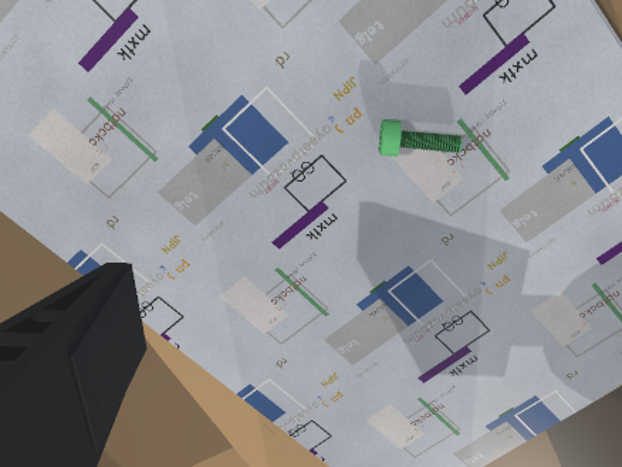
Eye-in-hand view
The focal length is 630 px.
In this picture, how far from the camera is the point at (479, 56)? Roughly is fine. 16 cm
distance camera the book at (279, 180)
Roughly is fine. 18 cm
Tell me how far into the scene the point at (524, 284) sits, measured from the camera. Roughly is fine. 19 cm
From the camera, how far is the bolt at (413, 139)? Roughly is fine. 17 cm
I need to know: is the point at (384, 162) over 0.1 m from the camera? Yes
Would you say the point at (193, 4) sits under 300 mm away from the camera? Yes
